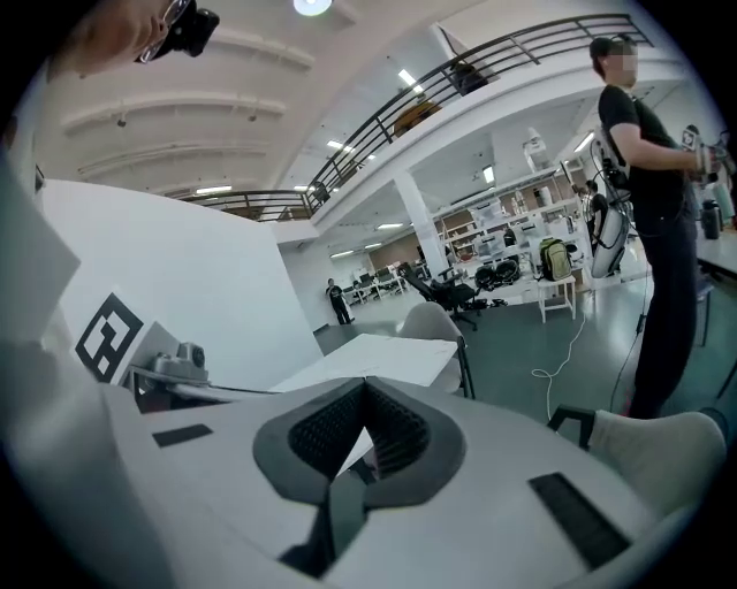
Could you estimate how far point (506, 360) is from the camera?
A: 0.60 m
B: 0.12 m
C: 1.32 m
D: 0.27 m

C

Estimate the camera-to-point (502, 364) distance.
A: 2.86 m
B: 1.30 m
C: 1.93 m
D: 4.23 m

B

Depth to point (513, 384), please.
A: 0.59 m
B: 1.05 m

B

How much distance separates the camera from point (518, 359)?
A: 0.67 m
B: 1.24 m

B

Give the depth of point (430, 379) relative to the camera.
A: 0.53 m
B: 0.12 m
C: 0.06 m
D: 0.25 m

A

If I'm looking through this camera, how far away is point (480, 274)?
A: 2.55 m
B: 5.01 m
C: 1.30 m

A

